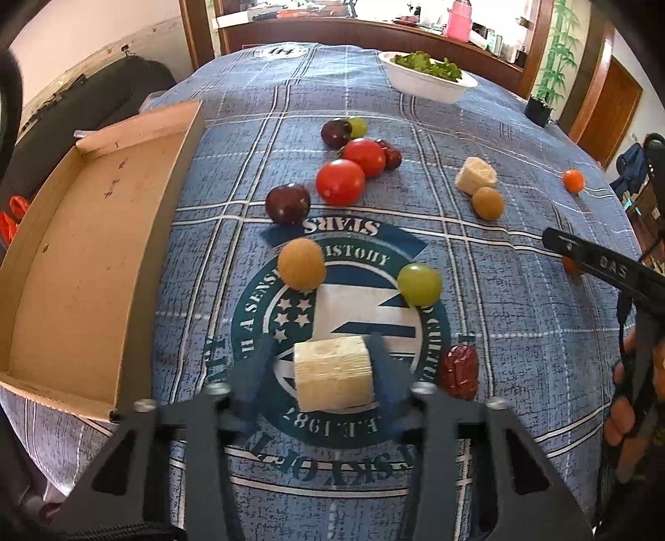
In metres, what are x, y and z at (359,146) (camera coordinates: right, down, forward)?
(0.029, -0.093, 0.172)

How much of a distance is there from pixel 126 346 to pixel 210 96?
1.057 ft

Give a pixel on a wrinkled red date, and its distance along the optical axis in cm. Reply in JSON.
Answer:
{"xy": [459, 371], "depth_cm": 10.2}

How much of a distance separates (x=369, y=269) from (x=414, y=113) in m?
0.244

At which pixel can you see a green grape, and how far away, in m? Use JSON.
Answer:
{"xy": [419, 284], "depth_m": 0.127}

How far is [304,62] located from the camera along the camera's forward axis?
0.377m

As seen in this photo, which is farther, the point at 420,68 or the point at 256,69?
the point at 256,69

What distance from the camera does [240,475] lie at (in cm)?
8.9

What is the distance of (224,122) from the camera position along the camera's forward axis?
24.8cm

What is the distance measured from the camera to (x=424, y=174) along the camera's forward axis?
0.198m

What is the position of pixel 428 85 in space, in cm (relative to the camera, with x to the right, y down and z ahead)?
(14.2, -24.6, 24.8)

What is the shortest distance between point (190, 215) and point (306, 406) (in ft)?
0.509

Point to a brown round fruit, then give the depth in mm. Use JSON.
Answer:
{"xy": [301, 264], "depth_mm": 129}

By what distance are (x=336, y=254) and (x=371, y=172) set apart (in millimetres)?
74

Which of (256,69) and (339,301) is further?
(256,69)

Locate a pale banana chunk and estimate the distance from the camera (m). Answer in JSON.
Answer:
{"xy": [333, 377], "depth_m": 0.094}

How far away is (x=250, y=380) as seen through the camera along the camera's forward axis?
8.1cm

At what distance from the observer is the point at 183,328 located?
129 mm

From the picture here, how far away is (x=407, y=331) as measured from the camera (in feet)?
0.428

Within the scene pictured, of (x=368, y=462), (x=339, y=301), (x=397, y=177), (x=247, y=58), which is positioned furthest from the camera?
(x=247, y=58)

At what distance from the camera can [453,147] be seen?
8.73 inches
